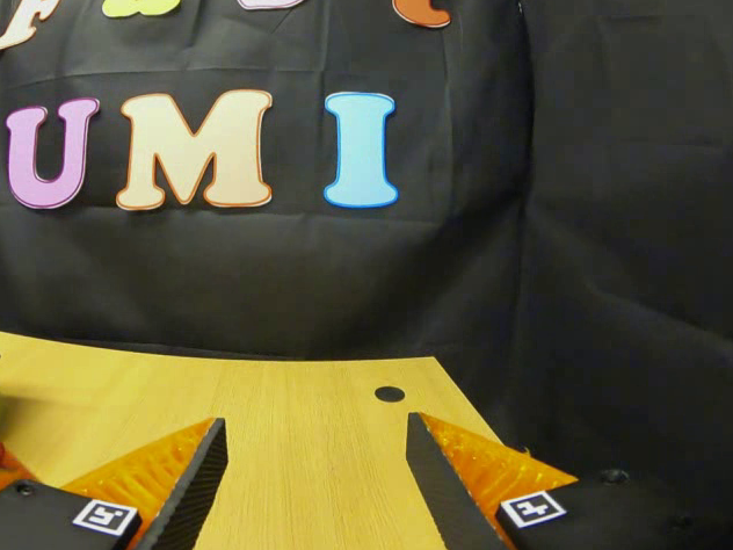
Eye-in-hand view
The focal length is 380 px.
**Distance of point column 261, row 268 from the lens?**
Point column 261, row 268 has a depth from the camera of 83.4 centimeters.

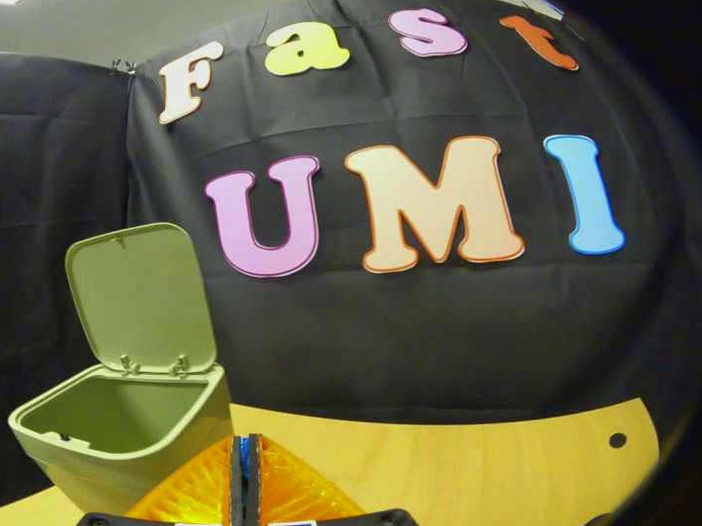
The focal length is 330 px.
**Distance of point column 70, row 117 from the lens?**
Point column 70, row 117 has a depth from the camera of 74.9 centimeters.

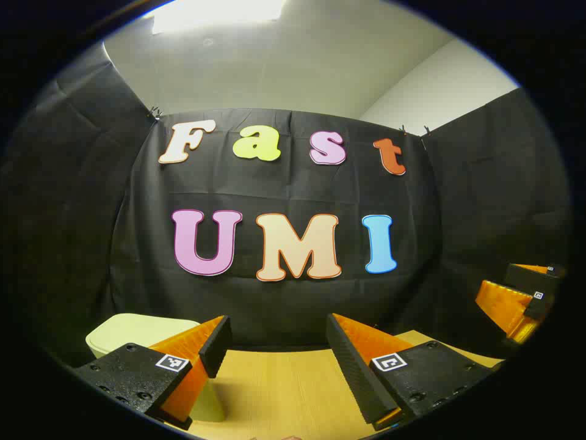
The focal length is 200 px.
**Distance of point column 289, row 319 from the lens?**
Point column 289, row 319 has a depth from the camera of 67.7 centimeters.

